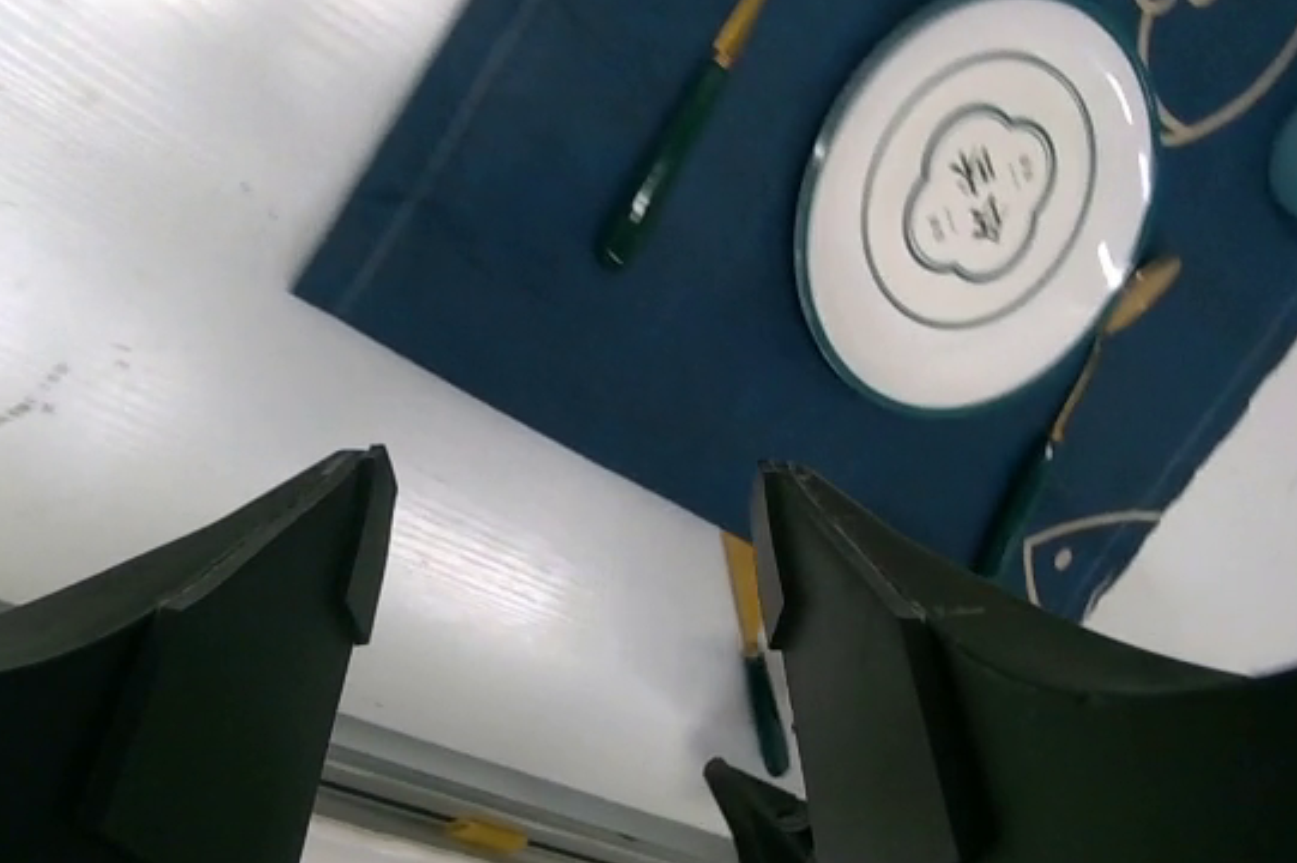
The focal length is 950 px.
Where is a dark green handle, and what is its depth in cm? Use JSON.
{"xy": [629, 231], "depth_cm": 35.0}
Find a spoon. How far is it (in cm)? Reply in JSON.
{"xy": [1156, 279], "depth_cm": 45.2}
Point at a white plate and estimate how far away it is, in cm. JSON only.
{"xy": [979, 178], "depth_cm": 39.6}
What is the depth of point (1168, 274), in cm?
45.4
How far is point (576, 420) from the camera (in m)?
0.375
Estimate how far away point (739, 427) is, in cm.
40.1
